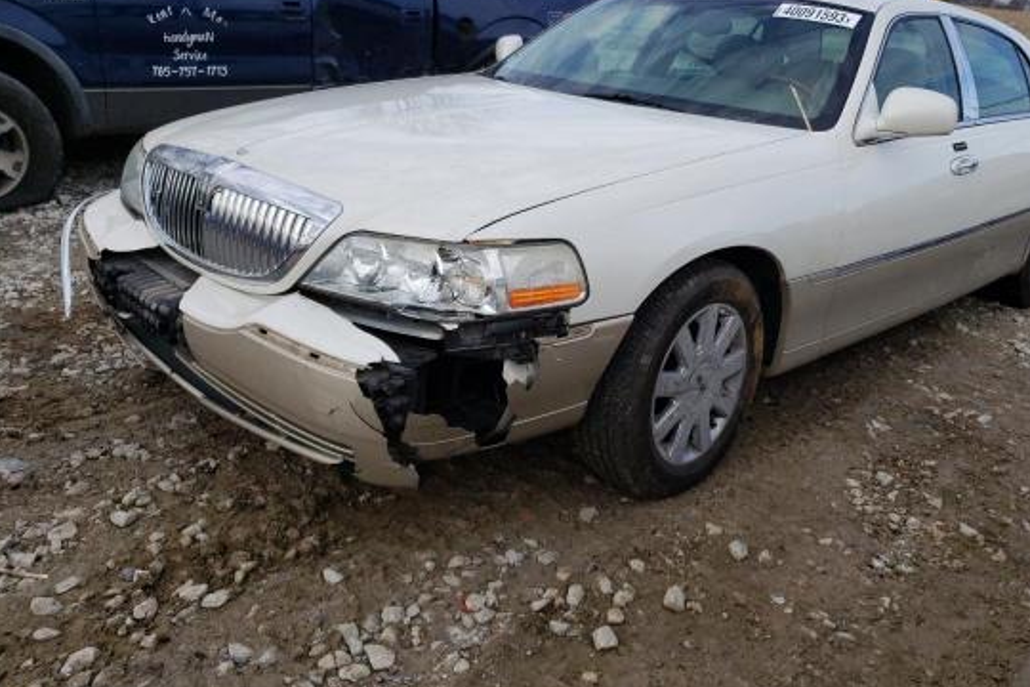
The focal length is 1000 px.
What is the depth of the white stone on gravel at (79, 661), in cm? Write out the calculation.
Edges: (60, 670), (99, 651)
Actual size ≈ 9.9 cm
Size in the image = sqrt((99 - 60)^2 + (670 - 651)^2) = 43 px
Depth = focal length * actual size / size in the image = 1000 * 9.9 / 43 = 230.2 cm
